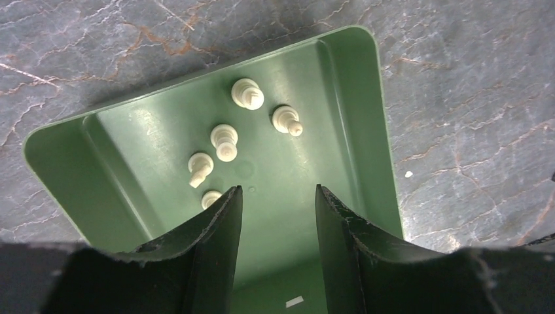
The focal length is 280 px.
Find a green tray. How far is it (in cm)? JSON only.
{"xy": [107, 156], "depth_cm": 19.1}
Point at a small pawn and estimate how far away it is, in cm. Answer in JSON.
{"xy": [286, 122], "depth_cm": 19.2}
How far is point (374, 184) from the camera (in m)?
0.22
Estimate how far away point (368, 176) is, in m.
0.23
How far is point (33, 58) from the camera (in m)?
0.17
